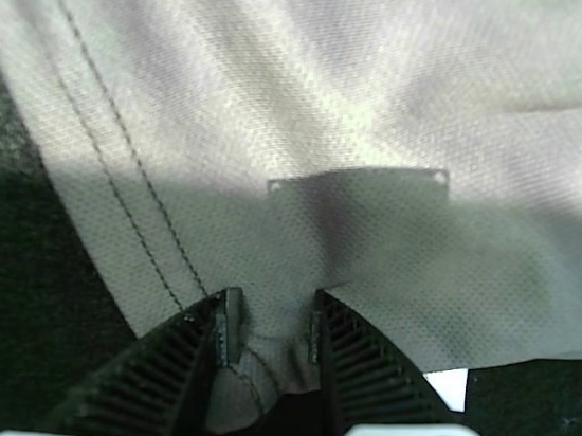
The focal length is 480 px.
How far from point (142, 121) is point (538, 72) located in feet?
0.357

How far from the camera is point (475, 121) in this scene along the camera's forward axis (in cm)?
14.0

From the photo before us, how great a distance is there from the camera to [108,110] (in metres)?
0.120

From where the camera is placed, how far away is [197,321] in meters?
0.112

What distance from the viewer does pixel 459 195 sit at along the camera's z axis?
13.8 cm

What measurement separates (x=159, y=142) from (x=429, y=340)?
90 mm

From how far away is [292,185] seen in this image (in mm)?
128

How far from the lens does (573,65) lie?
139 millimetres

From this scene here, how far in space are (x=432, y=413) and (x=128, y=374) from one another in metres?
0.056

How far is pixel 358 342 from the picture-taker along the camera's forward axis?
0.341ft

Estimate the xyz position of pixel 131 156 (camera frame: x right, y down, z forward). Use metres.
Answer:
(-0.040, -0.016, 0.120)

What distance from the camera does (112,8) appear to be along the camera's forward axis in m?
0.118

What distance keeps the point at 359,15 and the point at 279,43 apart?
0.022 metres

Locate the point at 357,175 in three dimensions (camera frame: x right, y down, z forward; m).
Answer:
(0.018, -0.012, 0.133)

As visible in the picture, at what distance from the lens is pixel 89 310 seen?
136mm

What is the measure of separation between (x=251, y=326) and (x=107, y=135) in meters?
0.062

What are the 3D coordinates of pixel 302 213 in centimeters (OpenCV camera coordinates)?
(0.3, -0.1, 12.9)

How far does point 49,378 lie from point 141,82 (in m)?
0.090
